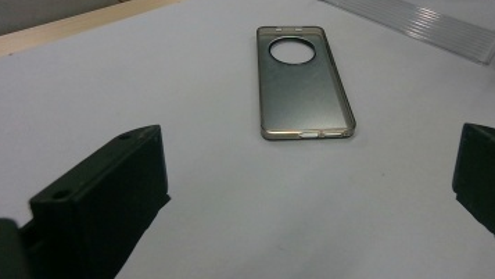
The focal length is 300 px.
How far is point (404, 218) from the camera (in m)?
0.203
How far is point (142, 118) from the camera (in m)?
0.255
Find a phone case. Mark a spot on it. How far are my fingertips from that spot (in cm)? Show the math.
Where the fingertips would meet: pixel (311, 132), depth ~ 11.4 cm
Phone case: pixel (307, 113), depth ~ 27.2 cm
Ahead = object depth - fingertip depth = 27.2 - 11.4 = 15.8 cm
Right of the fingertips ~ 1.0 cm
Down from the fingertips ~ -0.7 cm
Distance = sqrt(ahead**2 + right**2 + down**2) = sqrt(15.8**2 + 1.0**2 + (-0.7)**2) = 15.8 cm
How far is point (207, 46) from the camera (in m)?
0.344
